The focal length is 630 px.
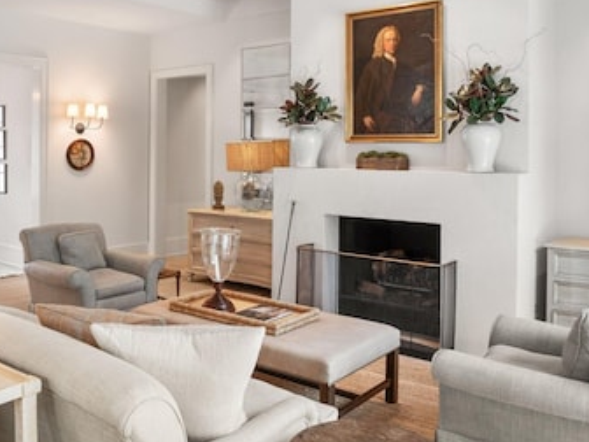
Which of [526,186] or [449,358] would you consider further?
[526,186]

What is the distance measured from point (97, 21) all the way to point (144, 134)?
1.44 metres

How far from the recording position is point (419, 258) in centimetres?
481

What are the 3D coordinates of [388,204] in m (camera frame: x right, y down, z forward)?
(0.67, -0.13, 4.58)

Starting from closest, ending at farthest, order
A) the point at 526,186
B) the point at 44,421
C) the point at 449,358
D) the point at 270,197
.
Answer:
the point at 44,421 → the point at 449,358 → the point at 526,186 → the point at 270,197

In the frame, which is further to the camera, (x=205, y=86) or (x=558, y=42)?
(x=205, y=86)

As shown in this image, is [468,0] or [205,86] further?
[205,86]

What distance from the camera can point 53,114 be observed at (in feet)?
21.0

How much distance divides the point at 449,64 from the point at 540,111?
0.69 metres

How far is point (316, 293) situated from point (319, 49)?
1931 mm

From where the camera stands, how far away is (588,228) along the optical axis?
15.4 feet

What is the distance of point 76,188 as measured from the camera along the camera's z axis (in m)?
6.70

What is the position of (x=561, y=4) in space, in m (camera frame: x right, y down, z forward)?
(1.93, -1.58, 4.62)

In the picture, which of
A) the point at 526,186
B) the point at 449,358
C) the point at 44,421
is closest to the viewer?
the point at 44,421

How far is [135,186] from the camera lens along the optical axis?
7291 millimetres

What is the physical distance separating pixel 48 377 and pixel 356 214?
3.30 metres

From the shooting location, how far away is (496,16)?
4230 millimetres

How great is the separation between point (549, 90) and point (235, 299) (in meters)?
2.69

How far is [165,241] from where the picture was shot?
7.68m

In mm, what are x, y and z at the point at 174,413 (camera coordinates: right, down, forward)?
(-313, 492, 1641)

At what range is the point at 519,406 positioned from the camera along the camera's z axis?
251 centimetres

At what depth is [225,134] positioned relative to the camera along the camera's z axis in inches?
261

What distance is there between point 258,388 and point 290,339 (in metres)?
0.68
